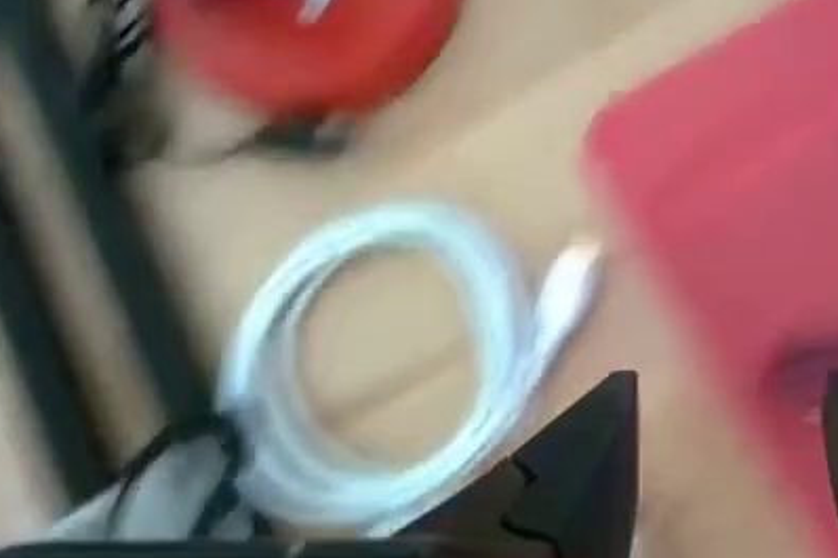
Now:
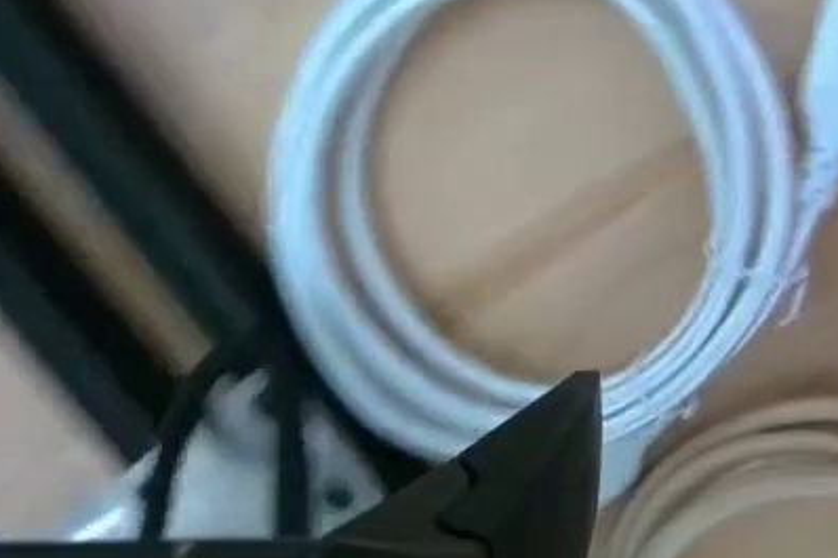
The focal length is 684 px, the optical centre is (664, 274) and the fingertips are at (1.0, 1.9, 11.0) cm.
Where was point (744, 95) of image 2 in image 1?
[506, 309]
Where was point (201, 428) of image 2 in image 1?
[152, 472]
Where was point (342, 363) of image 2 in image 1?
[263, 445]
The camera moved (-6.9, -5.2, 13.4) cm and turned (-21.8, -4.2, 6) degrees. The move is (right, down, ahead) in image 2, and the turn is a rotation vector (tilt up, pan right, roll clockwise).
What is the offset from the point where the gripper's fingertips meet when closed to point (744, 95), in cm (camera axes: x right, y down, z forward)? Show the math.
Match in image 1: (506, 309)
Lens distortion: small
Corrected for the turn = (506, 309) rotated by (21.8, 4.2, -6) degrees = (543, 57)
Disparity in x = 543 - 744 = -201 px
Pixels from centre = 543 - 664 = -121 px
Depth = (focal length × move right - pixels from centre × move ahead) / disparity = (684 × (-6.9) - (-121) × 13.4) / (-201) = (-4719.6 - (-1621.4)) / (-201) = -3098.2 / (-201) = 15.4 cm
Right of the camera = (x - centre x) × depth / focal length = (744 - 664) × 15.4 / 684 = 1.8 cm
Down from the camera = (y - centre y) × depth / focal length = (95 - 274) × 15.4 / 684 = -4.0 cm
Offset = (right, down, depth) - fingertips = (1.8, -4.0, 15.4) - (1.0, 1.9, 11.0) = (0.8, -5.9, 4.4) cm
Between the fingers? no
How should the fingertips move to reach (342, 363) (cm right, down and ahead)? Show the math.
Match in image 1: (263, 445)
Lens distortion: small
Corrected for the turn = (263, 445) rotated by (21.8, 4.2, -6) degrees = (344, 215)
Disparity in y = 215 - 363 = -148 px
Pixels from centre = 215 - 274 = -59 px
Depth = (focal length × move down - pixels from centre × move ahead) / disparity = (684 × (-5.2) - (-59) × 13.4) / (-148) = (-3556.8 - (-790.6)) / (-148) = -2766.2 / (-148) = 18.7 cm
Right of the camera = (x - centre x) × depth / focal length = (342 - 664) × 18.7 / 684 = -8.8 cm
Down from the camera = (y - centre y) × depth / focal length = (363 - 274) × 18.7 / 684 = 2.4 cm
Offset = (right, down, depth) - fingertips = (-8.8, 2.4, 18.7) - (1.0, 1.9, 11.0) = (-9.8, 0.5, 7.7) cm
Between the fingers? no
